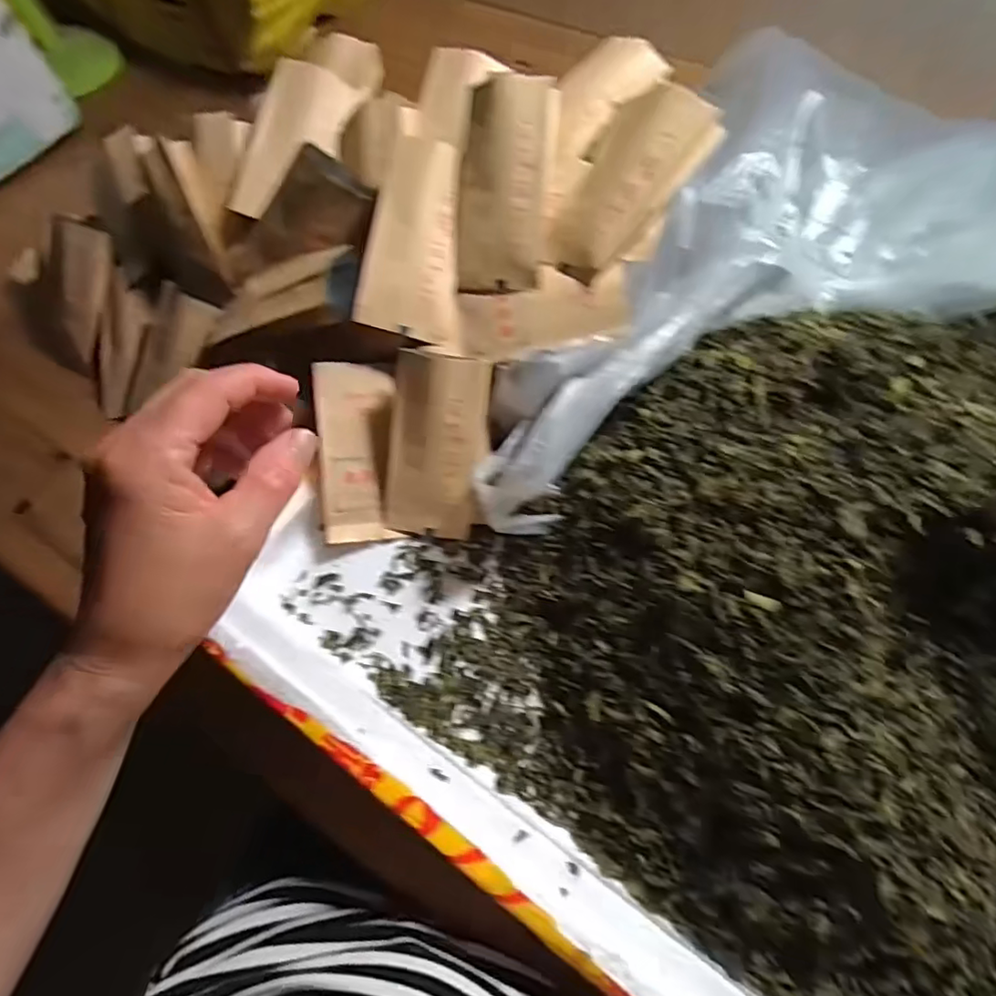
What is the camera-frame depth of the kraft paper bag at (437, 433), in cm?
34.9
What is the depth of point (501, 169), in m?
0.33
